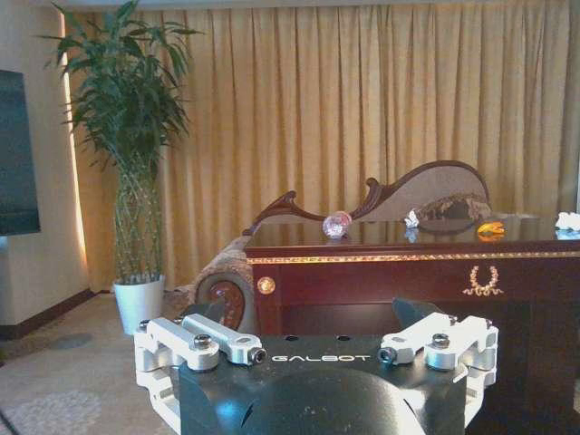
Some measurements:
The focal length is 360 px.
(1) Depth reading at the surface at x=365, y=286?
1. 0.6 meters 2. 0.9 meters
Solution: 2.
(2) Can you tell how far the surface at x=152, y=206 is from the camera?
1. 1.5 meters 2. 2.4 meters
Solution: 2.
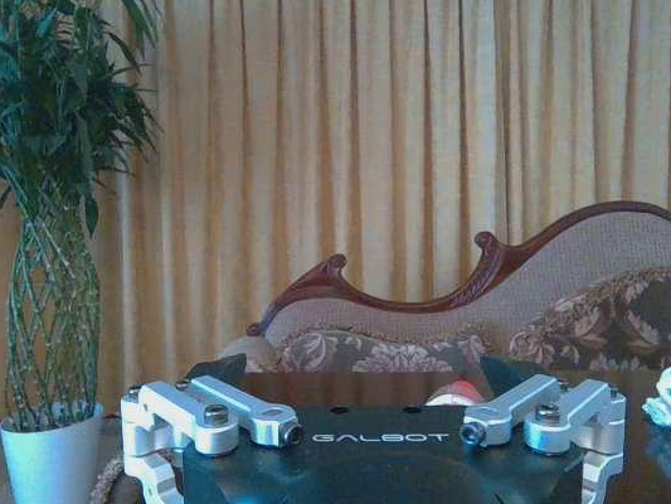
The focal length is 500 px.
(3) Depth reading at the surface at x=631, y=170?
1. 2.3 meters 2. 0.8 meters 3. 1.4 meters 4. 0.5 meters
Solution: 1.
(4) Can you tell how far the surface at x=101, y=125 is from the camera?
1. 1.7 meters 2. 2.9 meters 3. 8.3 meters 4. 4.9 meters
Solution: 1.
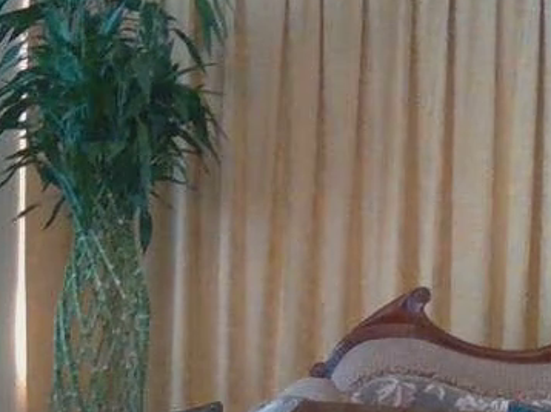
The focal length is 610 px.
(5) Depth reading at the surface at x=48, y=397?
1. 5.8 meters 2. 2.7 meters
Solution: 2.
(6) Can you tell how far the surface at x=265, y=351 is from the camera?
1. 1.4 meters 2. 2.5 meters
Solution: 2.
